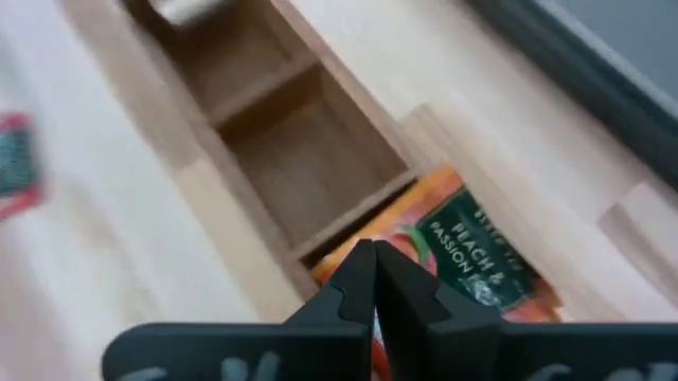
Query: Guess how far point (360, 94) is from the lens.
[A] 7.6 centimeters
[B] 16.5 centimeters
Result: B
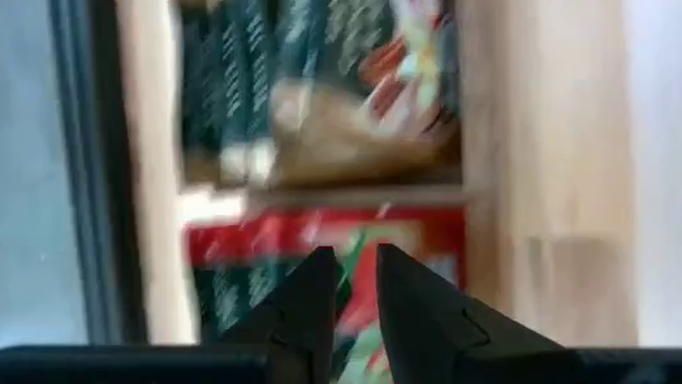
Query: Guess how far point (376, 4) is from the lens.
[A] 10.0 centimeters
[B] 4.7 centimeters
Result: A
